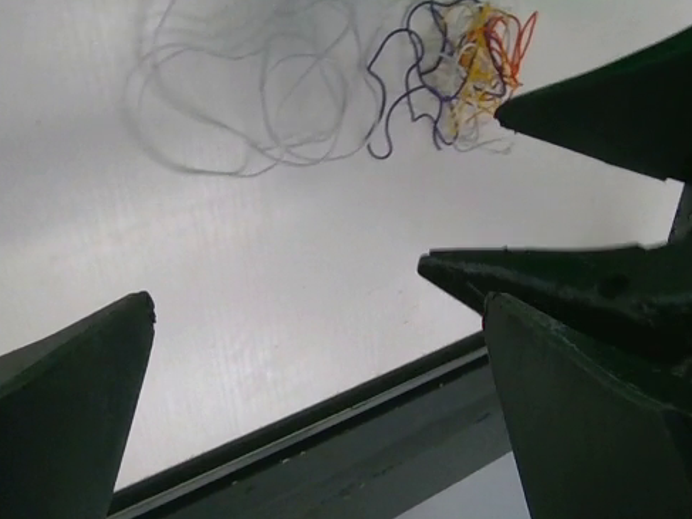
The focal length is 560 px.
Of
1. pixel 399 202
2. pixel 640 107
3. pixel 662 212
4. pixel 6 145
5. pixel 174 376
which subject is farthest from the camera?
pixel 662 212

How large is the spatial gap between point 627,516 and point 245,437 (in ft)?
1.128

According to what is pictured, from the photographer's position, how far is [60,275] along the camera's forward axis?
0.932ft

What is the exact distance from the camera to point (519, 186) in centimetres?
44.6

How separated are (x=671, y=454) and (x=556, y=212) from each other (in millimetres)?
439

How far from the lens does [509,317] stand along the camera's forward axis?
0.133m

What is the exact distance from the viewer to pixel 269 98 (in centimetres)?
30.7

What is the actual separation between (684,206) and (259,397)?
11.04 inches

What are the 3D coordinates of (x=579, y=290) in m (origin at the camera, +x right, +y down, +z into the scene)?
(0.063, 0.008, 0.153)

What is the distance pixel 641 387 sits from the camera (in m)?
0.085

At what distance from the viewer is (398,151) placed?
0.369 meters

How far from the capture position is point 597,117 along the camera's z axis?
0.222m

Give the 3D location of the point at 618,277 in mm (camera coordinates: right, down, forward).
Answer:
(71, 5, 147)

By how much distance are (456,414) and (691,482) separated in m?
0.464

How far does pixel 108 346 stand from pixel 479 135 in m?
0.338

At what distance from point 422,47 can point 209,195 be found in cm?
16.3

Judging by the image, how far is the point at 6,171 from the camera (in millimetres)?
252

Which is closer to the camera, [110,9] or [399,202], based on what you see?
[110,9]

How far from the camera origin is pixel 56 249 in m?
0.278

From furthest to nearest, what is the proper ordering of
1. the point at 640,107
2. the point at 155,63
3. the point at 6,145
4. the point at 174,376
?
the point at 174,376
the point at 155,63
the point at 6,145
the point at 640,107

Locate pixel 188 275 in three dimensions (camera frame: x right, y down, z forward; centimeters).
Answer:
(-9.2, 0.9, 32.3)

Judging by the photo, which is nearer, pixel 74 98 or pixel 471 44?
pixel 74 98
